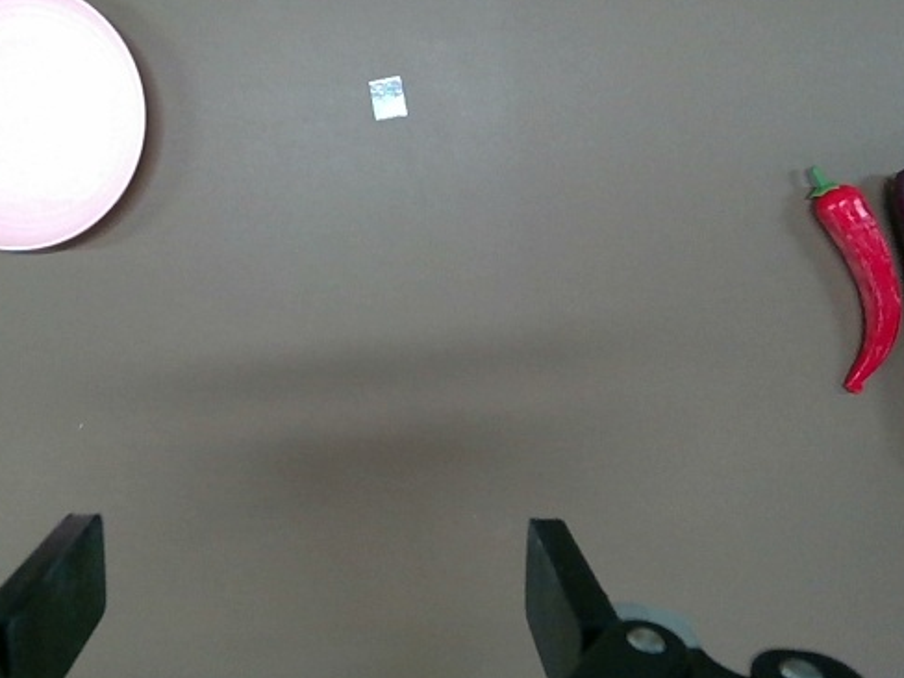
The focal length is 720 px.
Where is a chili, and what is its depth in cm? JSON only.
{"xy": [862, 280], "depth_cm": 53.0}
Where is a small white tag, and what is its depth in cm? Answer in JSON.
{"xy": [388, 99], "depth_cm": 54.2}
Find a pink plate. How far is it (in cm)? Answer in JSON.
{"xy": [12, 113], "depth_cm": 54.0}
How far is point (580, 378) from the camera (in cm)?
55.4
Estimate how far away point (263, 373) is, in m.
0.56
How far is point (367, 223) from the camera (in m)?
0.55
